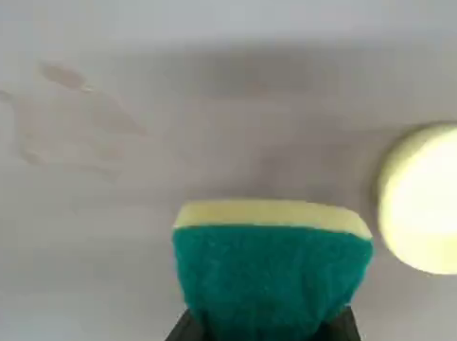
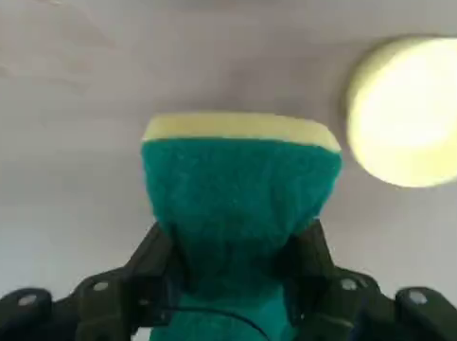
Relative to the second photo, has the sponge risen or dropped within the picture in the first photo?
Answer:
dropped
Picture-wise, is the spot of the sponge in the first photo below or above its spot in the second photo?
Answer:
below
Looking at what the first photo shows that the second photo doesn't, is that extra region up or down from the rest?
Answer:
up
